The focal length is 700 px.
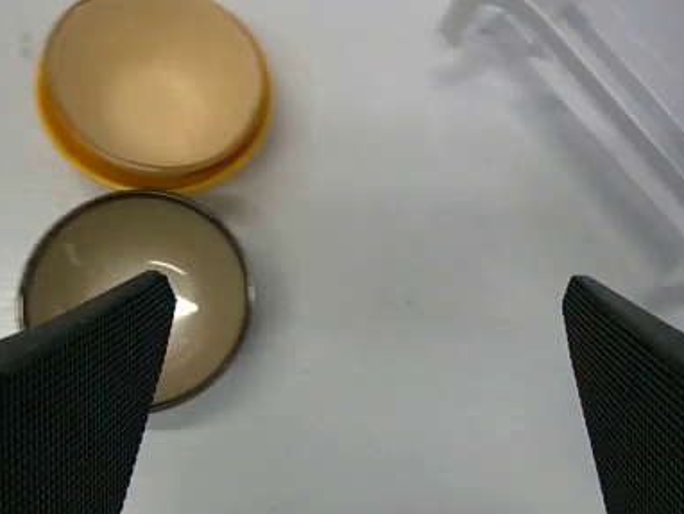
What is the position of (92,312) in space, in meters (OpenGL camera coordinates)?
(-0.041, -0.009, -0.121)

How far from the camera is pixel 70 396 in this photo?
0.109 meters

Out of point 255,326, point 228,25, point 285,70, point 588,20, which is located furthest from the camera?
point 588,20

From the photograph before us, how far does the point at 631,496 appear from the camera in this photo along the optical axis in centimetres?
10.8

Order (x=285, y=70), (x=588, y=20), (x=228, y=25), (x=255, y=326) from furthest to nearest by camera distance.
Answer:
(x=588, y=20) > (x=285, y=70) > (x=255, y=326) > (x=228, y=25)

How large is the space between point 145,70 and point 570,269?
30.3 cm

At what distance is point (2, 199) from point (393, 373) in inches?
9.81

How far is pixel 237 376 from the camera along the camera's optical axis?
1.366ft

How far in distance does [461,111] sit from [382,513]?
264 millimetres

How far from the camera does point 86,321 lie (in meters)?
0.115

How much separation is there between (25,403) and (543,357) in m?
0.400

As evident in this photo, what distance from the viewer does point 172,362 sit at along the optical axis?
392 mm

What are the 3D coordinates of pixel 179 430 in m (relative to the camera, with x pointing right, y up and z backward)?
(-0.089, -0.096, -0.405)

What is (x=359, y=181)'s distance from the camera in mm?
456

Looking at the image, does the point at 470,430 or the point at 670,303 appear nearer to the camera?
the point at 470,430

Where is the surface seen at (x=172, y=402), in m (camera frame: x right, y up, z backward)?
(-0.082, -0.070, -0.353)

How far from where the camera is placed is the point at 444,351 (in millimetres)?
443

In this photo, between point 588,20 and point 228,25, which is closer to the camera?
point 228,25

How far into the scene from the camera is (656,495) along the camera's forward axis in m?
0.097

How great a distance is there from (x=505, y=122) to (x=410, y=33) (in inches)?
3.66

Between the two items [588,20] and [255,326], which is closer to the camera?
[255,326]

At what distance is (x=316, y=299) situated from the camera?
0.434 meters

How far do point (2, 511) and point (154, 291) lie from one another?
0.188 ft
